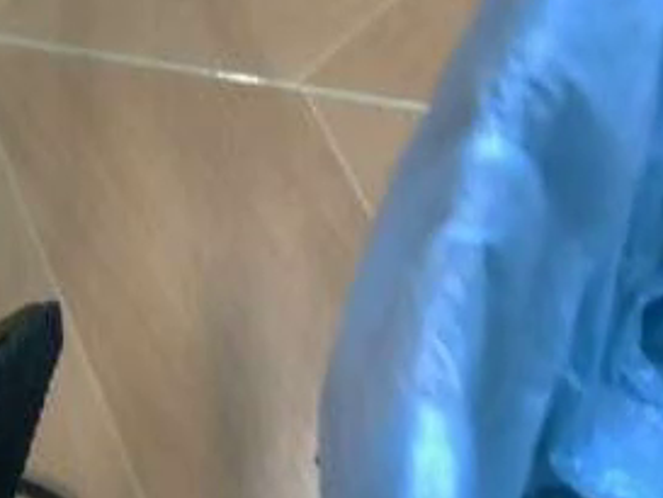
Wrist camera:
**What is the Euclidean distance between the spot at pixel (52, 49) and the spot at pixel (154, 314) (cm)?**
12

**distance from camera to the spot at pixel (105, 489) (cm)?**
34

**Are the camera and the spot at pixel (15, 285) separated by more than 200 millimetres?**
Yep

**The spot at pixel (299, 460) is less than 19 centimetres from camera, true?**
Nope

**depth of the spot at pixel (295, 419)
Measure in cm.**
33

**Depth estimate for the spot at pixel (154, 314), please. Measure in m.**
0.35

